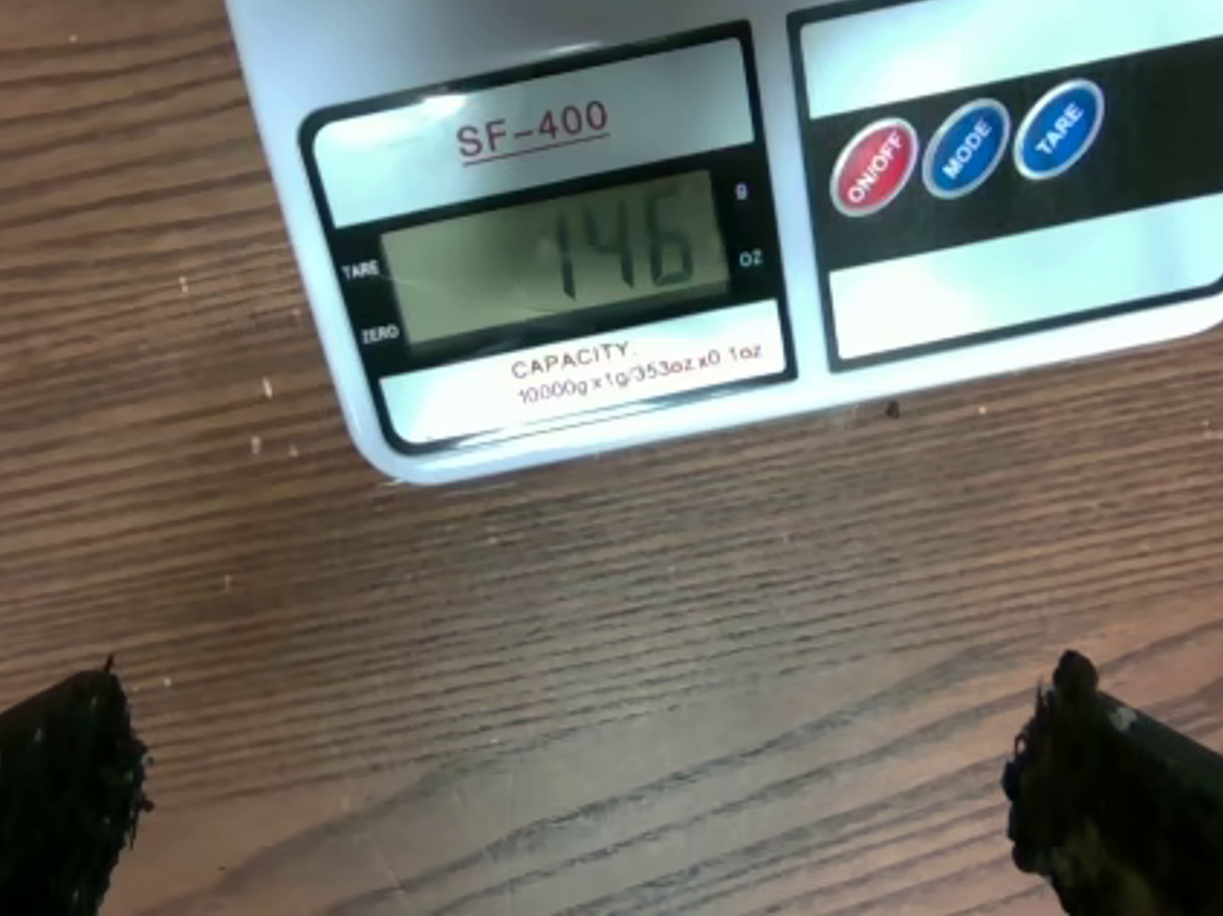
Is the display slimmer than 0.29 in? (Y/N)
N
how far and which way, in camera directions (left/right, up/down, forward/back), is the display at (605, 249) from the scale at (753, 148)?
left 0.9 in; down 0.6 in; forward 0.2 in
